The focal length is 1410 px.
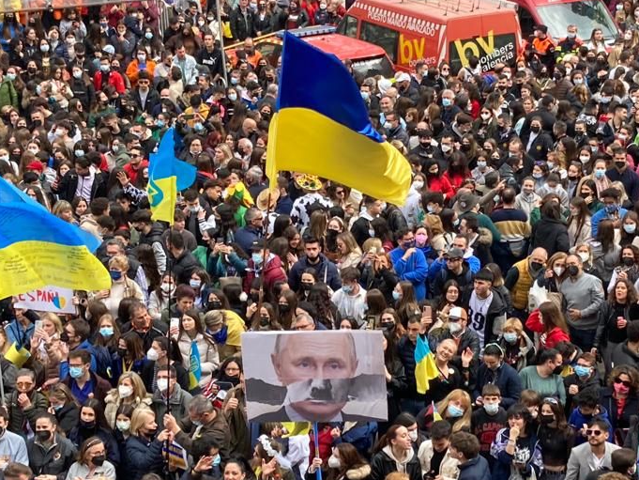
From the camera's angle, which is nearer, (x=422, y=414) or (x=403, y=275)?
(x=422, y=414)

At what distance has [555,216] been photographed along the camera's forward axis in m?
12.4

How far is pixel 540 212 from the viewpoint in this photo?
12.9 m

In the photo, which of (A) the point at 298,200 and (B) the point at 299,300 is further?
(A) the point at 298,200

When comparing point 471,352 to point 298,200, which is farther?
point 298,200

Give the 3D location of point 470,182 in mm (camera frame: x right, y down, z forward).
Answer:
(1471, -557, 13724)

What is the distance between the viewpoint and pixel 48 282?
33.3ft

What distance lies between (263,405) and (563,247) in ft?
14.4

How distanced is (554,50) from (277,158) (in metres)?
11.9

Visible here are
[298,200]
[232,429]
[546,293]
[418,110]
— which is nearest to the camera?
[232,429]

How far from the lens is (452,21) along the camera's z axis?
20.0m

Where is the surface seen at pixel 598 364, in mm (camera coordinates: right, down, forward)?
(2057, 921, 10370)

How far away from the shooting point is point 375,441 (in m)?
9.64

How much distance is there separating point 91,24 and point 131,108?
179 inches

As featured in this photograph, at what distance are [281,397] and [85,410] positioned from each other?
4.61ft

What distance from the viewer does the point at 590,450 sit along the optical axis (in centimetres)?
870

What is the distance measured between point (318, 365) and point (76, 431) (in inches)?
71.1

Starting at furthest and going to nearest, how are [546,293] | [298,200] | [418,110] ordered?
1. [418,110]
2. [298,200]
3. [546,293]

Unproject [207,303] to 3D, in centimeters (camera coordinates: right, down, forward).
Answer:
(-89, 51, 1120)

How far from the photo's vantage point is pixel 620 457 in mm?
8336

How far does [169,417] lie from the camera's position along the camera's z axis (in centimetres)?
905

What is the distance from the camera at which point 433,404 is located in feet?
31.4

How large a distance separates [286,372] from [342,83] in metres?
2.14
